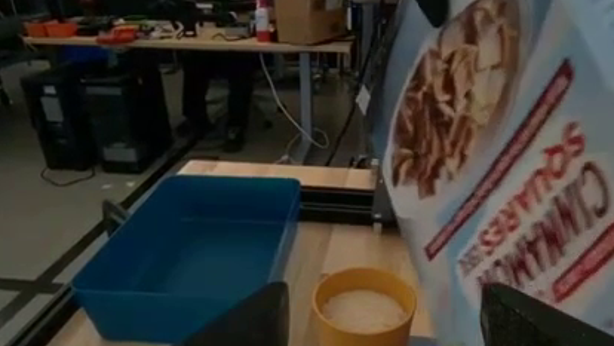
**Question:** How far ahead along the tool axis is the tan cup seen at <365, 334> from the TCP, in inches?
**Answer:** 7.6

**Question:** need to line up on the tan cup seen at <365, 334>, how much each way
I need it in inches. Positive means right and down.
**Answer:** 0.0, 5.2

